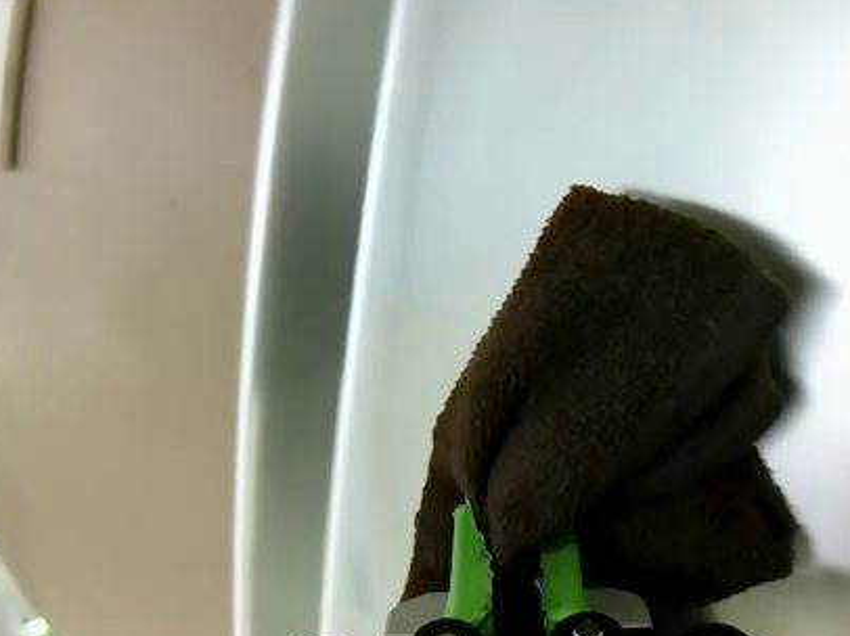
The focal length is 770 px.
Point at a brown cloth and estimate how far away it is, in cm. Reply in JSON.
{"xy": [616, 396], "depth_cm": 12.4}
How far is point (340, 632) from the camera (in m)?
0.227
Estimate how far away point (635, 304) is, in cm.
12.9
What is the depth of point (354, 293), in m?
0.206
